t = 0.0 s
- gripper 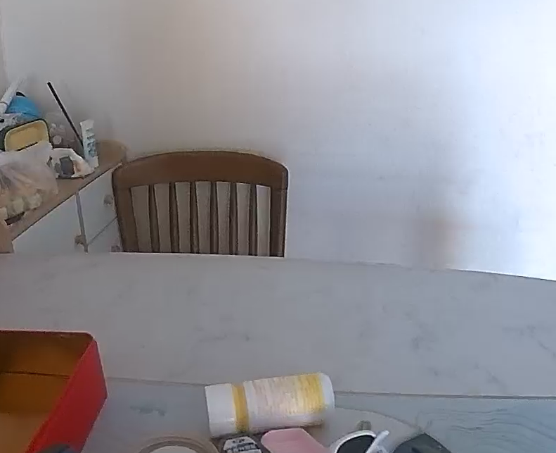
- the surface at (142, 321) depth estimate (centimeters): 59.4
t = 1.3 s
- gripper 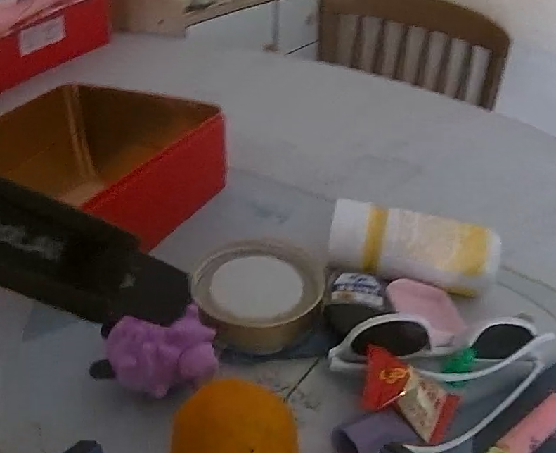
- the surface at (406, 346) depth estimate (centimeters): 25.6
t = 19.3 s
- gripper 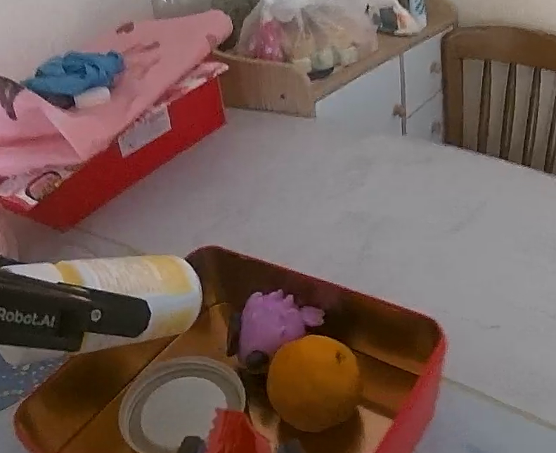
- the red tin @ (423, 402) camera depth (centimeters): 25.4
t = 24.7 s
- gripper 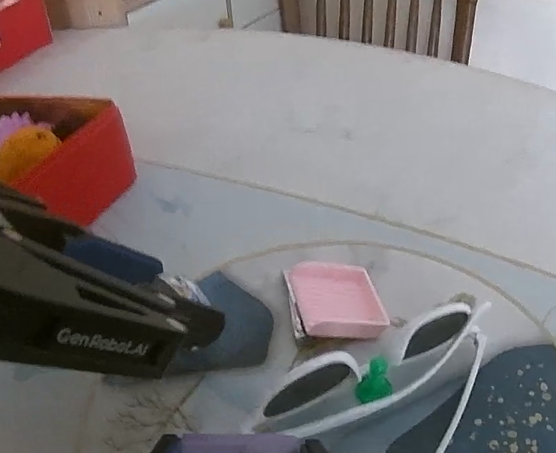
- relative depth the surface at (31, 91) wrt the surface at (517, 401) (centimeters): 35.2
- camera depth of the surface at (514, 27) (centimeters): 102.0
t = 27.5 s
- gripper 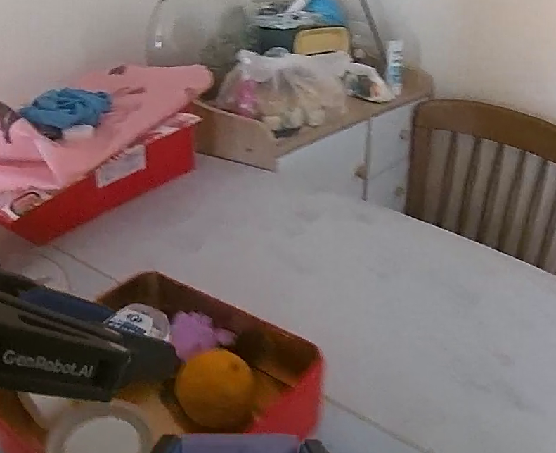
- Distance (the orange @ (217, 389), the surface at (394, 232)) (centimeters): 34.9
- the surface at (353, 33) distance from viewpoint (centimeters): 113.2
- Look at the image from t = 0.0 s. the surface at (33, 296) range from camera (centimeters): 66.3
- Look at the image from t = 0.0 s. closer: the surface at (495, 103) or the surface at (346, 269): surface at (346, 269)
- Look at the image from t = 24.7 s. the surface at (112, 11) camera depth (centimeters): 73.5
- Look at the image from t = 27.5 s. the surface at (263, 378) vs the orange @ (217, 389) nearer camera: orange @ (217, 389)
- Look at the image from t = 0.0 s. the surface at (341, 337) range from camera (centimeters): 56.2
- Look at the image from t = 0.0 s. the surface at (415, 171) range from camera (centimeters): 133.8
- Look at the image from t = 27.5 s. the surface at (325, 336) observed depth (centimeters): 44.4
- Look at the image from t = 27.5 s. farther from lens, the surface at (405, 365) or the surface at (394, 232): surface at (394, 232)
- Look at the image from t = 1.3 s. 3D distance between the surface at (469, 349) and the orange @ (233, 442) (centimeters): 14.0
